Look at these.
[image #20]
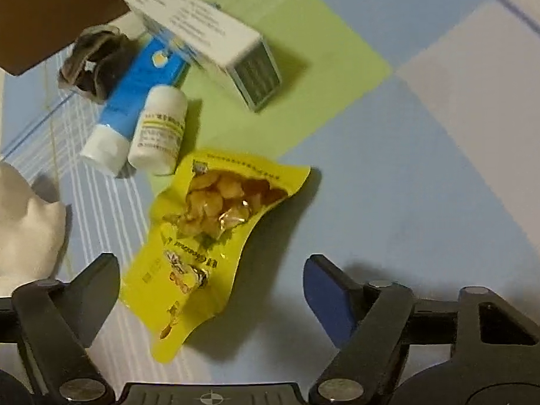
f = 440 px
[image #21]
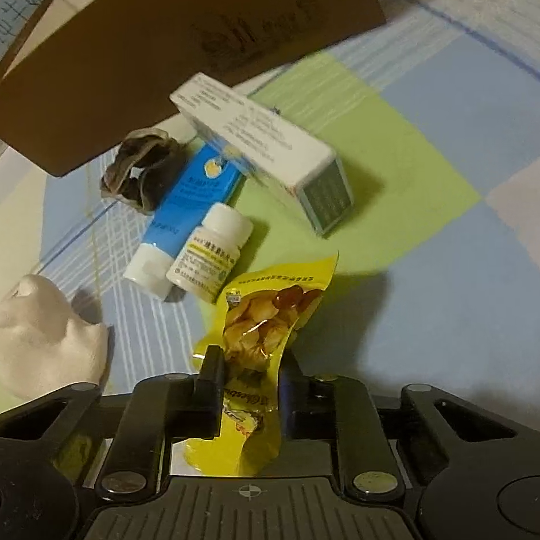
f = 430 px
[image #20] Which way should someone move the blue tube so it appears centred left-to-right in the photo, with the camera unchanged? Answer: Right.
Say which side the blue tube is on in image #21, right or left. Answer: Left.
